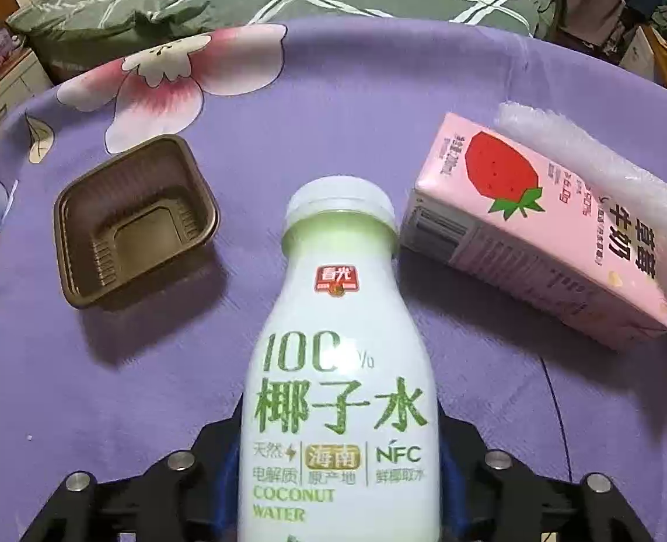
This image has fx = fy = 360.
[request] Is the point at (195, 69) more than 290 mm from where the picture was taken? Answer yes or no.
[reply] No
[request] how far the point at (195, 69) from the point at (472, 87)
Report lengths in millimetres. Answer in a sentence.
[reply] The distance separating the point at (195, 69) and the point at (472, 87) is roughly 174 mm.
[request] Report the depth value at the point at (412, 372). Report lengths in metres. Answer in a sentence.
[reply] From the viewpoint of this photo, the point at (412, 372) is 0.083 m away.
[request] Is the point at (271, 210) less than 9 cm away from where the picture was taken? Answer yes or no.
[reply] No
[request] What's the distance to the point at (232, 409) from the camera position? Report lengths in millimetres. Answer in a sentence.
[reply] The point at (232, 409) has a depth from the camera of 122 mm.
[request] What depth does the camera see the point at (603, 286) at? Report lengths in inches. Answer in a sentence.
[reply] From the viewpoint of this photo, the point at (603, 286) is 4.1 in away.
